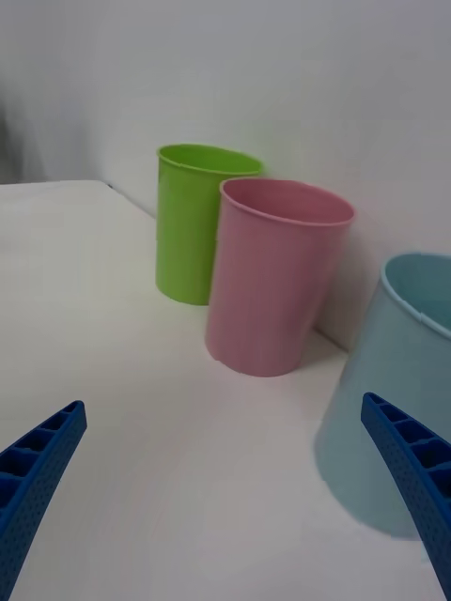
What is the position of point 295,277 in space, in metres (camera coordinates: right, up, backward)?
(0.082, 0.029, -0.411)

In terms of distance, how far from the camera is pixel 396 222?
0.47 metres

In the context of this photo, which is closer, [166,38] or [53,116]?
[166,38]

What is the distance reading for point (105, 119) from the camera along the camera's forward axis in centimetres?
97.6

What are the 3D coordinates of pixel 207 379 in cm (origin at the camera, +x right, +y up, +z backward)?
(-1.9, -9.9, -48.1)

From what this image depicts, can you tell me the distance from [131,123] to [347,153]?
599 millimetres

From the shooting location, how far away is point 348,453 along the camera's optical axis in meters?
0.34

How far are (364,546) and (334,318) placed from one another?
1.059ft

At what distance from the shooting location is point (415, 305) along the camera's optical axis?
378mm

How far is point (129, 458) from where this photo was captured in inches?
14.60

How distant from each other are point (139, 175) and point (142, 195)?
5.0cm

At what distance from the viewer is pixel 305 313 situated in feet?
1.49

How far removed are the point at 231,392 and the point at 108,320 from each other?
0.22m

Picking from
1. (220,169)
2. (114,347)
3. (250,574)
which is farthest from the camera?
(220,169)

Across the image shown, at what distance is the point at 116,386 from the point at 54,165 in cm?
124.1

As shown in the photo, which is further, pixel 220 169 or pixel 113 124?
pixel 113 124

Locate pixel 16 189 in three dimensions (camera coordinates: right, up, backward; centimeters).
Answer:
(-53.0, 29.6, -94.6)

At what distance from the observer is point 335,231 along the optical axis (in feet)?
1.27

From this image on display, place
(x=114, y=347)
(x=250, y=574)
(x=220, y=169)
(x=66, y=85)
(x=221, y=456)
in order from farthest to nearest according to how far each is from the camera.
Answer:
(x=66, y=85)
(x=220, y=169)
(x=114, y=347)
(x=221, y=456)
(x=250, y=574)

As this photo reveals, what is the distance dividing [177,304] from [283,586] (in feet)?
1.34

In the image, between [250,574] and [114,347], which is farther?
[114,347]

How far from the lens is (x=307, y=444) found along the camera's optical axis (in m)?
0.42

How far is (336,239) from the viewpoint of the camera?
1.306 feet
